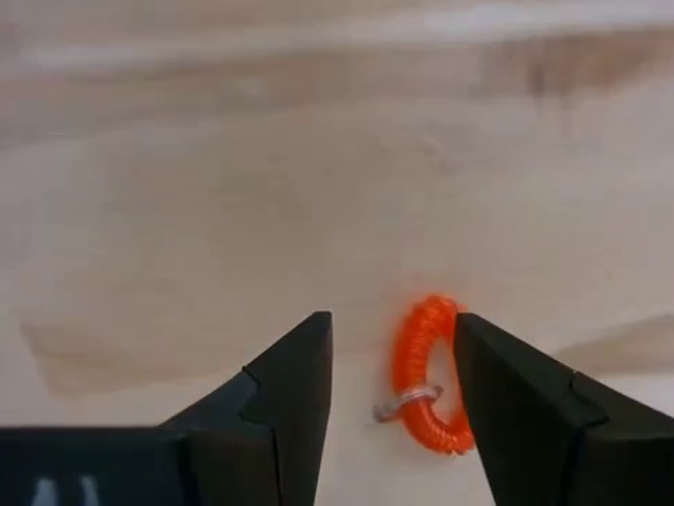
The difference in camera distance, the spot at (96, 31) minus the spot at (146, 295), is -0.03 m.
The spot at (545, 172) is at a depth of 0.14 m.
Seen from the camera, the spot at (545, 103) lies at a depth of 0.13 m.
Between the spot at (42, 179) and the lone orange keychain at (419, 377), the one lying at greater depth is the lone orange keychain at (419, 377).
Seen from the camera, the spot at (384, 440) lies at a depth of 0.18 m.
